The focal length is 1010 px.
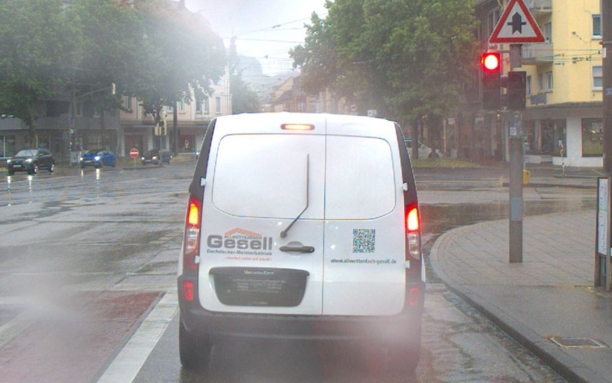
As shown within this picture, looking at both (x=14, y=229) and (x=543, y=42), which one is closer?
(x=543, y=42)

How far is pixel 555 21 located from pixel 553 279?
9.62 feet

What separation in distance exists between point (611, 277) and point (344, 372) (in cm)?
592

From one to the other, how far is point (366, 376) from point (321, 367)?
314mm

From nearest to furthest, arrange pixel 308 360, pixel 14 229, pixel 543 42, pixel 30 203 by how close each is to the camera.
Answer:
pixel 308 360 < pixel 543 42 < pixel 14 229 < pixel 30 203

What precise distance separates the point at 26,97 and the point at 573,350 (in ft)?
246

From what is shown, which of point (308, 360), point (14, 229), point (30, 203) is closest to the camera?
point (308, 360)

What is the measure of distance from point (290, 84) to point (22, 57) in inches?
2866

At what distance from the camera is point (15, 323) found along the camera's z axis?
911 cm

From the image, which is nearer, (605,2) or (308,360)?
(308,360)

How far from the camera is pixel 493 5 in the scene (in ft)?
39.2

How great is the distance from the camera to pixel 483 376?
6805 mm

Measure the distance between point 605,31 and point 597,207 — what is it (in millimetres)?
1939

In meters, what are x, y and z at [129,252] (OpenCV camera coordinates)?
(-1.18, 0.38, 6.77)

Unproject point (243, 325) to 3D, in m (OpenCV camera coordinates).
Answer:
(-0.42, 0.85, 6.80)

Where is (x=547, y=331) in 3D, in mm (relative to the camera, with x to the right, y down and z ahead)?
(2059, 1135, 8657)

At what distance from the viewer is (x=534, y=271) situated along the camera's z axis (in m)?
13.7

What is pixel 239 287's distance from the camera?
684 centimetres

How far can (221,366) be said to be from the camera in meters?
6.76

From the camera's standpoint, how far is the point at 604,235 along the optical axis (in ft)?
39.9

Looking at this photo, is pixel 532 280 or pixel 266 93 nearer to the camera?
pixel 266 93

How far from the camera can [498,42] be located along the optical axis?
580 inches

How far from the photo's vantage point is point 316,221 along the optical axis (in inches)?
269
